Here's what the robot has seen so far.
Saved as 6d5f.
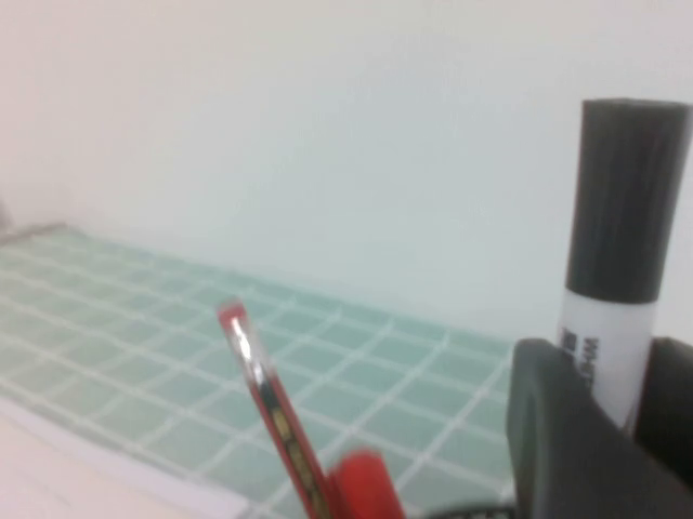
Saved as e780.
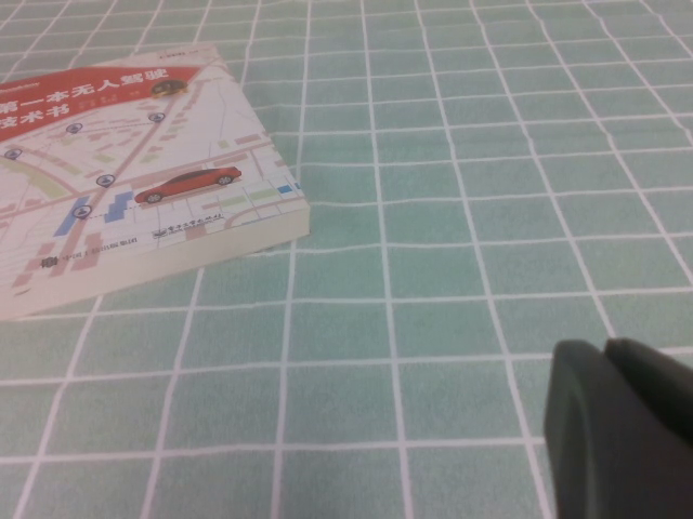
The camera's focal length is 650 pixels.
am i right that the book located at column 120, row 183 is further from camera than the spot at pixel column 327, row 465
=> yes
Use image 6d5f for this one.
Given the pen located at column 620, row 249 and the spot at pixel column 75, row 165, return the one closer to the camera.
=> the pen located at column 620, row 249
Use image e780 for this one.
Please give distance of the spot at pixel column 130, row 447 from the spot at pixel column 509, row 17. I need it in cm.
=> 46 cm
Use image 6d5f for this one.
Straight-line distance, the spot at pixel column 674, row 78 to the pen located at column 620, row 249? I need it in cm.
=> 33 cm
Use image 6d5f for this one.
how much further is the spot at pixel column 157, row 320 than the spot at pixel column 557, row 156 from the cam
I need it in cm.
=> 13 cm
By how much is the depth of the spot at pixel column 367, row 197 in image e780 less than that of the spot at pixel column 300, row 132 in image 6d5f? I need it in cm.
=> 17 cm
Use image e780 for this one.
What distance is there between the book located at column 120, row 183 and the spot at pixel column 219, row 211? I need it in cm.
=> 7 cm
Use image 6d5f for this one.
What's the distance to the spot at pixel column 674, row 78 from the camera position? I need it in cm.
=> 38 cm
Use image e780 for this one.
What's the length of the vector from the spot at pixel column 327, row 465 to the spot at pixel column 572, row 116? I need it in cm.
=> 29 cm
